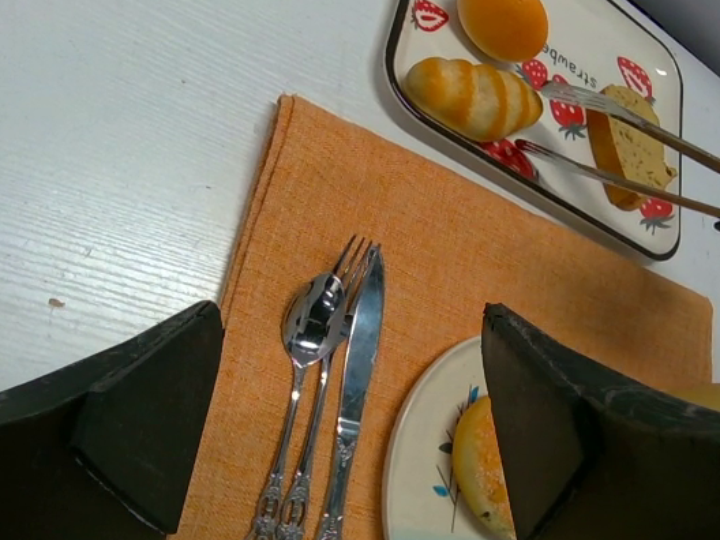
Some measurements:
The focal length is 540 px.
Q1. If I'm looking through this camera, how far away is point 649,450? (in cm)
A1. Roughly 6.0cm from the viewpoint.

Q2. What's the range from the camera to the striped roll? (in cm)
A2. 38.1cm, roughly.

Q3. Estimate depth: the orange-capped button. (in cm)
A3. I can't tell, because I don't see any orange-capped button.

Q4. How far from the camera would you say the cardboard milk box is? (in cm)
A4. I can't see the cardboard milk box here.

